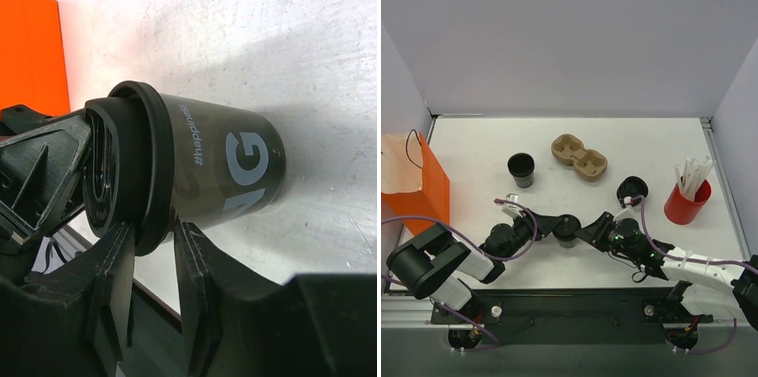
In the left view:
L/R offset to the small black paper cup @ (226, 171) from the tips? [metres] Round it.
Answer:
Close to 0.04 metres to the right.
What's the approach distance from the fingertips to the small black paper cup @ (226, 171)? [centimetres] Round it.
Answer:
I'd say 2 centimetres.
